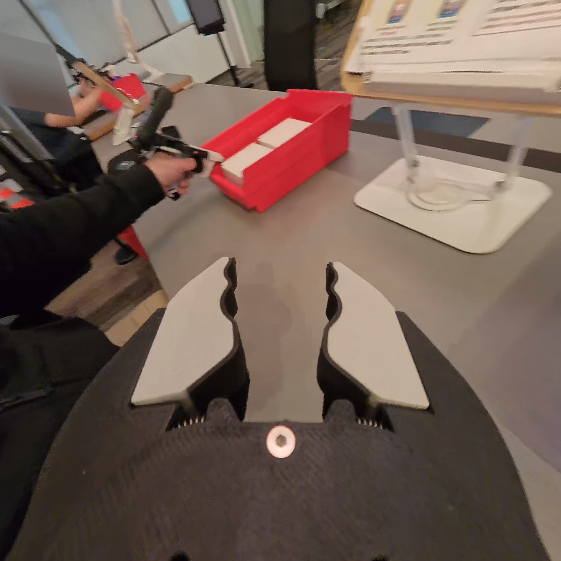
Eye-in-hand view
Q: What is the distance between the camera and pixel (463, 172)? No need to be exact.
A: 39 cm
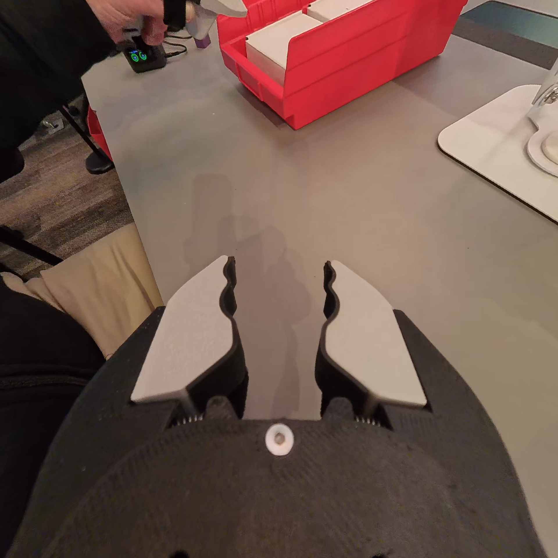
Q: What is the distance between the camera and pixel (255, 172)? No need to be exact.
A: 32 cm
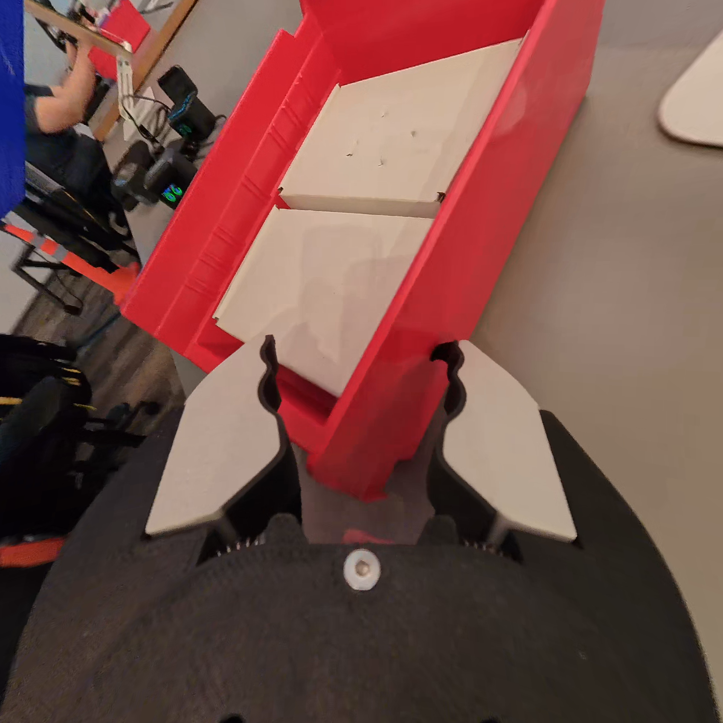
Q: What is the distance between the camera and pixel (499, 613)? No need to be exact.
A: 4 cm
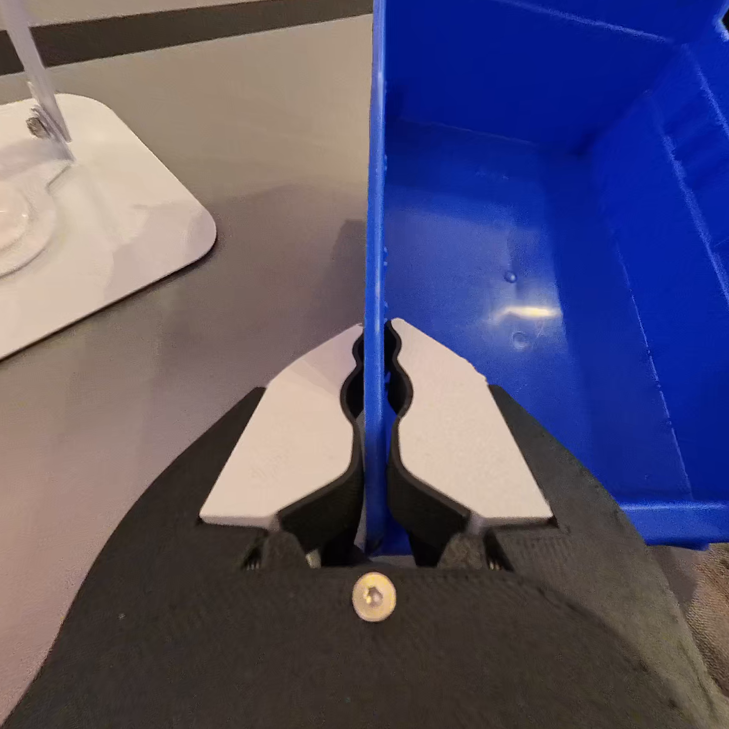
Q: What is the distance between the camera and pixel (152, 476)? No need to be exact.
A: 18 cm
